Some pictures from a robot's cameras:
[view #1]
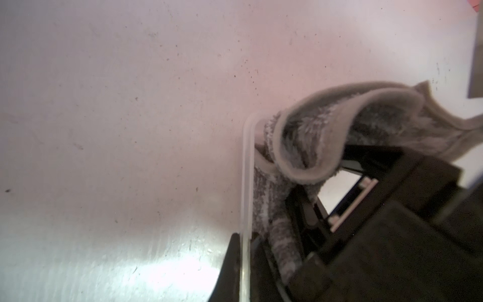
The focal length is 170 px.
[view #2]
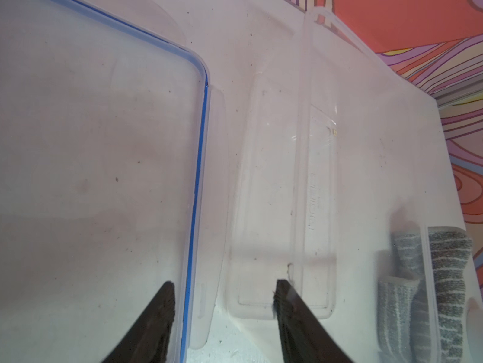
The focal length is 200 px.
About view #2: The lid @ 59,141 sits 4.6 inches from the camera.
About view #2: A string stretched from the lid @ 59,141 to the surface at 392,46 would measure 21.8 inches.
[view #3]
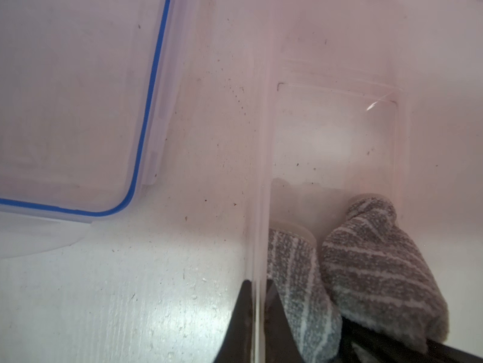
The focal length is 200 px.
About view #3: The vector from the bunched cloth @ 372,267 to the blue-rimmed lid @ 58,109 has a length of 8.6 inches.
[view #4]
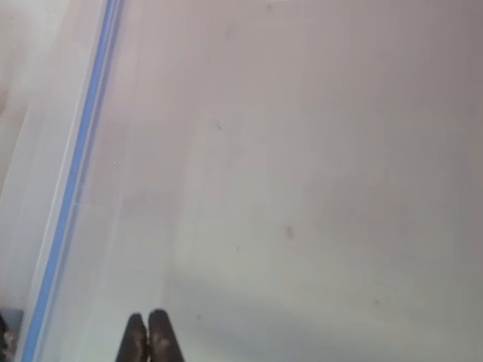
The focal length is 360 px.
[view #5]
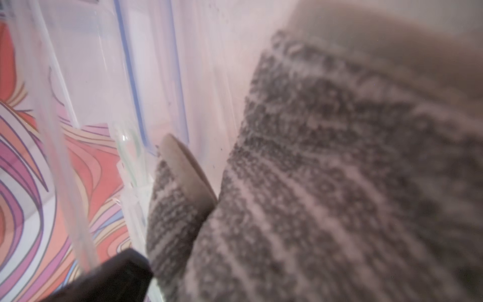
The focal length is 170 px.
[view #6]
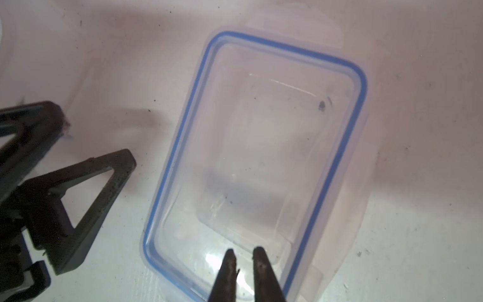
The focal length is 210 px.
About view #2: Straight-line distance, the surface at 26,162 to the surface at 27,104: 1.4 inches.
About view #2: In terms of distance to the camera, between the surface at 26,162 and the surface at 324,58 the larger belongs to the surface at 324,58.
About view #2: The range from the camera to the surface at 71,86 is 4.9 inches.
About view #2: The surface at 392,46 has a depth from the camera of 16.5 inches.
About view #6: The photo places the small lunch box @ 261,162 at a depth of 6.4 inches.
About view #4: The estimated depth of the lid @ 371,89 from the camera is 7.2 inches.
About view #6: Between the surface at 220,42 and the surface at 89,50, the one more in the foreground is the surface at 220,42.
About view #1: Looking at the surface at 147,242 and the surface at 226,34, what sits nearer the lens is the surface at 147,242.
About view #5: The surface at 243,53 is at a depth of 3.3 inches.
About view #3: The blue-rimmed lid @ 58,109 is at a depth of 5.4 inches.
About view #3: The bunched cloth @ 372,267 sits 4.7 inches from the camera.
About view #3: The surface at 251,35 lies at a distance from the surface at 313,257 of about 6.2 inches.
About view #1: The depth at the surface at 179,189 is 4.6 inches.
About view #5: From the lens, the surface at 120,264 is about 3.0 inches away.
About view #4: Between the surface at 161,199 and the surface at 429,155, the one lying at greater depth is the surface at 161,199.
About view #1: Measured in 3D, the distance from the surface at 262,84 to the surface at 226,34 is 1.7 inches.
